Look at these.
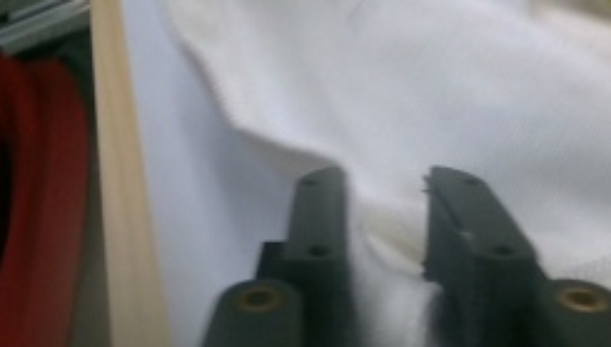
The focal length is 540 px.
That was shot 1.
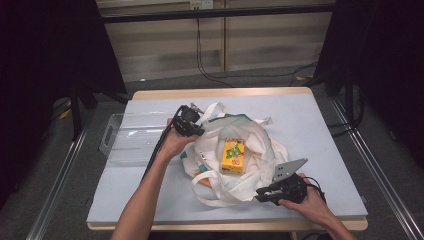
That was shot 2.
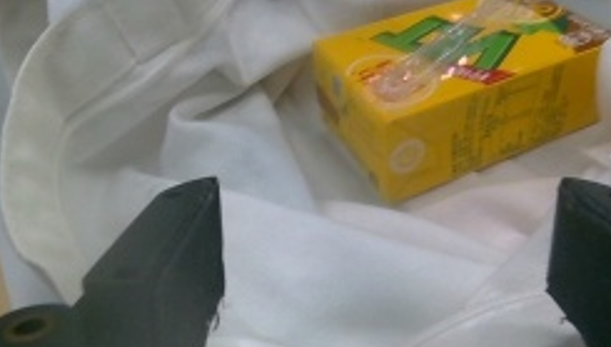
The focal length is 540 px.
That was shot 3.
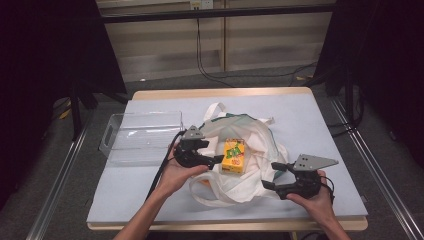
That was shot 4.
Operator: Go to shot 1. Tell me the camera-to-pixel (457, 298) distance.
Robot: Roughly 0.075 metres
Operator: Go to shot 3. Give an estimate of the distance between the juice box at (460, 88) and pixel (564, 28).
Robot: Roughly 0.059 metres
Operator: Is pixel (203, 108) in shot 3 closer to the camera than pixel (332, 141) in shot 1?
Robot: No
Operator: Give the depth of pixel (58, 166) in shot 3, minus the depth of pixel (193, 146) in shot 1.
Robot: 0.042 metres
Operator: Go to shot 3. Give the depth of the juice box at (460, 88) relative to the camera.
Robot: Roughly 0.187 metres
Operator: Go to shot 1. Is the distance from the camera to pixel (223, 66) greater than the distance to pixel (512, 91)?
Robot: Yes
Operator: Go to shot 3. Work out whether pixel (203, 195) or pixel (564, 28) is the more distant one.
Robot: Pixel (564, 28)
